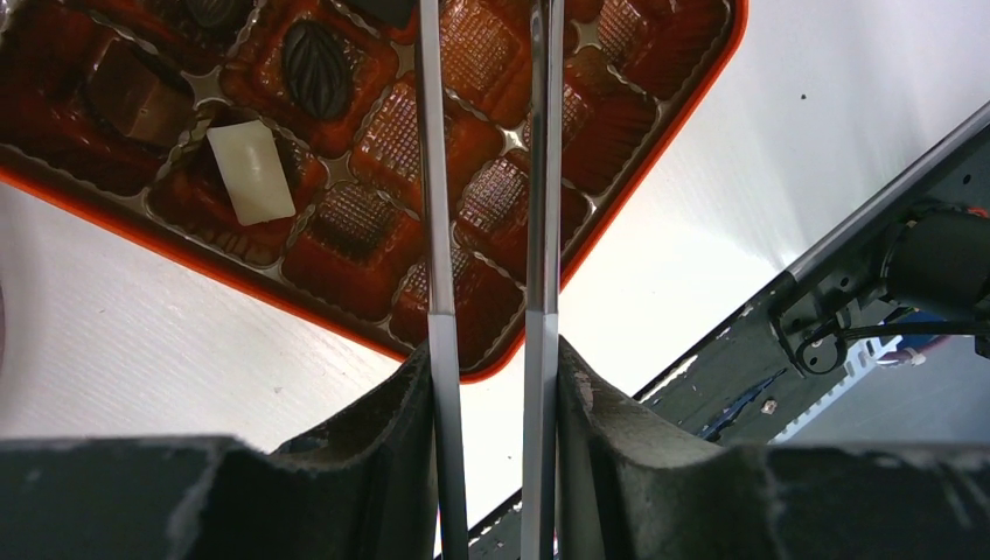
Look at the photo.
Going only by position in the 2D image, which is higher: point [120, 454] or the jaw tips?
the jaw tips
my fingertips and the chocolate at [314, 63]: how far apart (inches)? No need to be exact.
5 inches
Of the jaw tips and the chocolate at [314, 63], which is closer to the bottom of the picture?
the jaw tips
